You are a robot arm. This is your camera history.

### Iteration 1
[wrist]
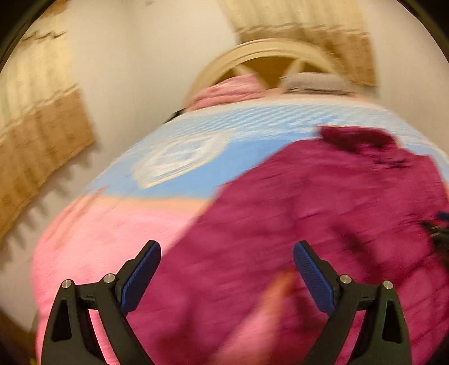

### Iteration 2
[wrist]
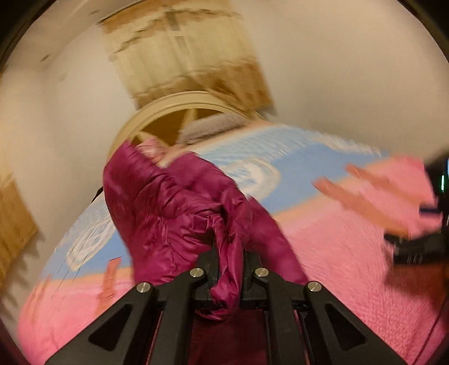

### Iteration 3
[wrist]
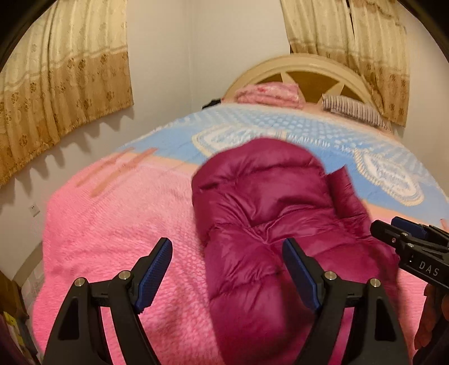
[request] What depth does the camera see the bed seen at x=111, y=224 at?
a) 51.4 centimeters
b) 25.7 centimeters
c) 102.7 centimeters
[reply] b
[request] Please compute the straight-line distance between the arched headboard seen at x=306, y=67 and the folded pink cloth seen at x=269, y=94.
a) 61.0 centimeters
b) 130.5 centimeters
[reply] a
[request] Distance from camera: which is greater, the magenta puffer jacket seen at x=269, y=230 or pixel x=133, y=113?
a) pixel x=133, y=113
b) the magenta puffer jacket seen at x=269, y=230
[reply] a
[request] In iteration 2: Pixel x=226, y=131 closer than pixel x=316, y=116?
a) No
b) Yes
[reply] b
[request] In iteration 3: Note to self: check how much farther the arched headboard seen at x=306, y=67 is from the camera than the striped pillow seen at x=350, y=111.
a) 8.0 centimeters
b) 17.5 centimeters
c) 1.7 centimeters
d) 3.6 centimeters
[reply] b
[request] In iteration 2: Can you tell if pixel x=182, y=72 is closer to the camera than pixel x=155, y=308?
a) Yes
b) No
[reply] b
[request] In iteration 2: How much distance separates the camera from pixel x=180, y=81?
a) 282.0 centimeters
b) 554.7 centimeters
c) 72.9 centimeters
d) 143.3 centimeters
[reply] d
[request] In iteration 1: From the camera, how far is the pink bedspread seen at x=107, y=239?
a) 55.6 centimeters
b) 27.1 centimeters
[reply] b
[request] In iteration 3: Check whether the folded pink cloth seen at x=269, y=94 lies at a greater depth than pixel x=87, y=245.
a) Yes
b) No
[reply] a
